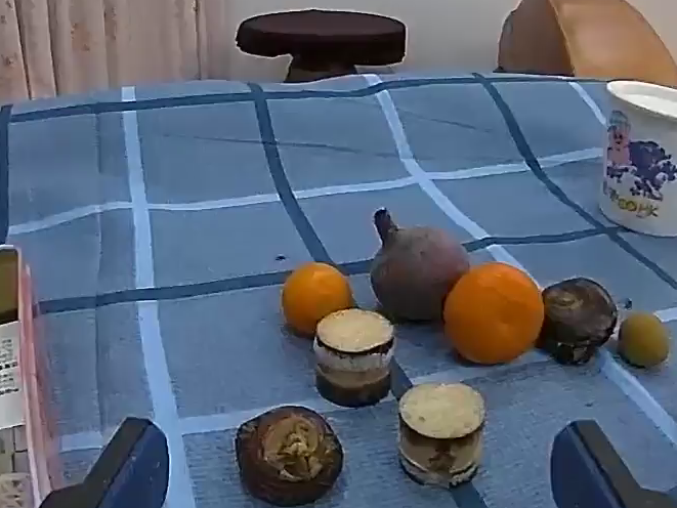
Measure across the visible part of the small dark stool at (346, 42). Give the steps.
Real size ≈ 57.3 cm
Endpoints: (242, 50), (405, 38)
Size in pixels = √((405 − 242)² + (50 − 38)²) = 163 px
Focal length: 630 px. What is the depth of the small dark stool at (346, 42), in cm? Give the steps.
Depth = focal length × real size ÷ size in pixels = 630 × 57.3 ÷ 163 = 221.5 cm
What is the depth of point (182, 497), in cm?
21.7
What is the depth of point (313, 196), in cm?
44.7
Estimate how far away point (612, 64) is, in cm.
132.7
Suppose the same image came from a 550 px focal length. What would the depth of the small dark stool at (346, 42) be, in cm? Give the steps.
Depth = focal length × real size ÷ size in pixels = 550 × 57.3 ÷ 163 = 193.3 cm
